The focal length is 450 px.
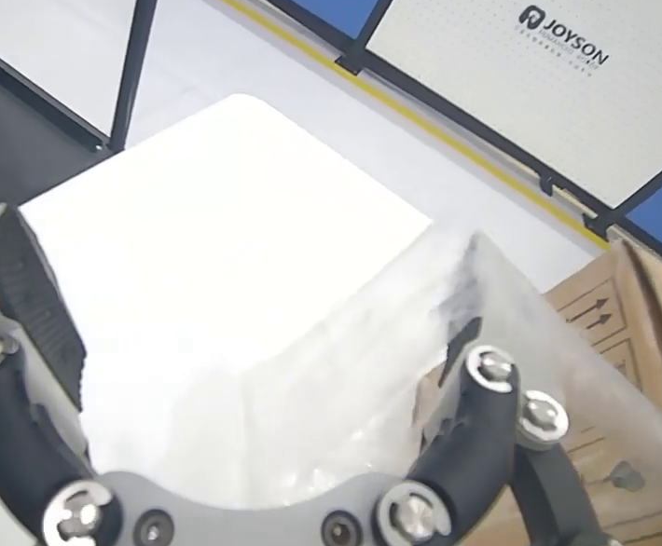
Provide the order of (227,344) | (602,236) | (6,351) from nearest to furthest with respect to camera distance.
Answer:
1. (6,351)
2. (227,344)
3. (602,236)

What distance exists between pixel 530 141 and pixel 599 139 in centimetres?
28.3

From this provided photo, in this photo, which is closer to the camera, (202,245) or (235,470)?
(235,470)

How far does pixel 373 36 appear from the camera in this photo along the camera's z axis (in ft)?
7.140

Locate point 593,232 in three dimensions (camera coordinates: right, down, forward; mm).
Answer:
(1261, -204, 2363)

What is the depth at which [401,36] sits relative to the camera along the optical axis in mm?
2145

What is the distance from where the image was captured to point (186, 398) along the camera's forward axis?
24.7 centimetres

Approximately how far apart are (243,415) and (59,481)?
0.201m

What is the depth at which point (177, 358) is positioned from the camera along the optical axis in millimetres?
257

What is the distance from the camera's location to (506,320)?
10.3 centimetres

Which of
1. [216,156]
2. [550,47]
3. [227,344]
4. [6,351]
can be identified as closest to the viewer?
[6,351]

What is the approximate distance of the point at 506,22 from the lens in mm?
1989

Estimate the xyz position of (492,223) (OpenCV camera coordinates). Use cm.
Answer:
(66.2, -21.2, 197.1)

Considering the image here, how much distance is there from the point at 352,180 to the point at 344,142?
144.8cm

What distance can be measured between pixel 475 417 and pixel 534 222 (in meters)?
2.247

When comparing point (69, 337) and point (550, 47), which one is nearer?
point (69, 337)

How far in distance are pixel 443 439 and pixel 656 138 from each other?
2546mm

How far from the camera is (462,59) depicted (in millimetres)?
2135

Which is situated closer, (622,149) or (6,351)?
(6,351)

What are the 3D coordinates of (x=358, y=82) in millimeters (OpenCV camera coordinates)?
(148, -965, 2221)

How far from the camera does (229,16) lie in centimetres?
204.5

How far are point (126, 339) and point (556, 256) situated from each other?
2.077 m

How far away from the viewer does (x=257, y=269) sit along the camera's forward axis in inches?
12.93
